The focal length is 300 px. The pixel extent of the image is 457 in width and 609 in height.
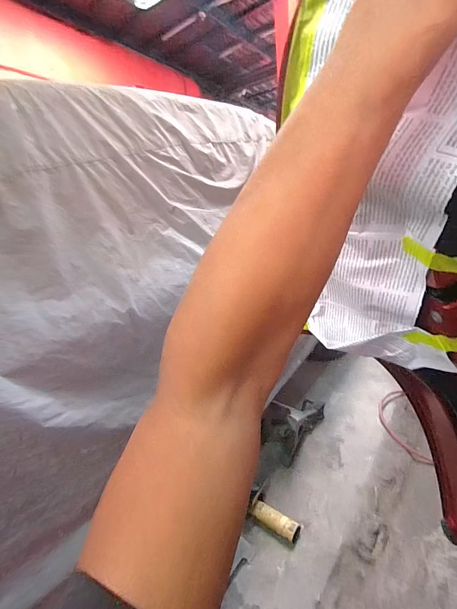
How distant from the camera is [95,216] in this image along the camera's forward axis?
689 millimetres

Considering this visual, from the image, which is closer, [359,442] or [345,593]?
[345,593]

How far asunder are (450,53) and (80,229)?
0.66m

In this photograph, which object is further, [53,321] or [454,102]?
[53,321]

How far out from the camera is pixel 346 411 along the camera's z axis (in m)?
1.36

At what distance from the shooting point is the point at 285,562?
841 mm

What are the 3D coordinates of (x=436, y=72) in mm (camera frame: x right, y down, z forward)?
(130, -146, 188)

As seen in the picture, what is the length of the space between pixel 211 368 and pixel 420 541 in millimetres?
1163

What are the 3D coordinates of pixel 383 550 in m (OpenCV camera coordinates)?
(0.453, 0.718, 0.872)

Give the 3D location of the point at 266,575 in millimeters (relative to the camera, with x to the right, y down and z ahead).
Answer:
(103, 737, 813)

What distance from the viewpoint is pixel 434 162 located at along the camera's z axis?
0.19 m

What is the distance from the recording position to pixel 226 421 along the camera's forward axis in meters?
0.15

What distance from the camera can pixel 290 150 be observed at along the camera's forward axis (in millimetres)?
150

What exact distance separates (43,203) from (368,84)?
66.5 centimetres

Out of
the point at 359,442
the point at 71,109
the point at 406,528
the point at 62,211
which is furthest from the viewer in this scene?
the point at 359,442

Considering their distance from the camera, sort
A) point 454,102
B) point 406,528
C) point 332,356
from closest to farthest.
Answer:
point 454,102 → point 406,528 → point 332,356

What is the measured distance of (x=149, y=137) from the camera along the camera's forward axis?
0.84 m

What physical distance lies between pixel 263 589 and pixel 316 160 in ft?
3.42

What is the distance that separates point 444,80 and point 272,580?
1.08 metres

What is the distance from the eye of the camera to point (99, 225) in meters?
0.69

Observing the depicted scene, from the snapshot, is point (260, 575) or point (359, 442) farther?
point (359, 442)

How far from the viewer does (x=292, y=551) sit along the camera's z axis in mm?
867

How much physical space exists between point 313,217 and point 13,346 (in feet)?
1.81
